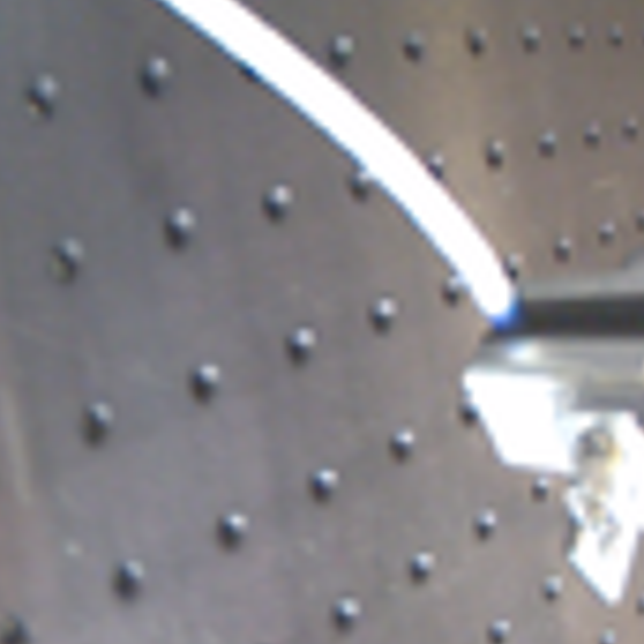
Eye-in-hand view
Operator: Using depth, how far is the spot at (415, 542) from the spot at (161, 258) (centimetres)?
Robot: It comes to 8.4 cm.
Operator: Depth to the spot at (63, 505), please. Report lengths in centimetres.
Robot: The camera is 14.4 cm from the spot at (63, 505).
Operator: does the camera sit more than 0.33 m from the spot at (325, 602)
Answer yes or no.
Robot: no
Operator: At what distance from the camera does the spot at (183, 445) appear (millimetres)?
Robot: 159 mm or so.
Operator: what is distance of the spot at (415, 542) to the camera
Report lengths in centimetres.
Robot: Estimated at 19.4 cm.
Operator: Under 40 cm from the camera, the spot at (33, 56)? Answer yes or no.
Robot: yes
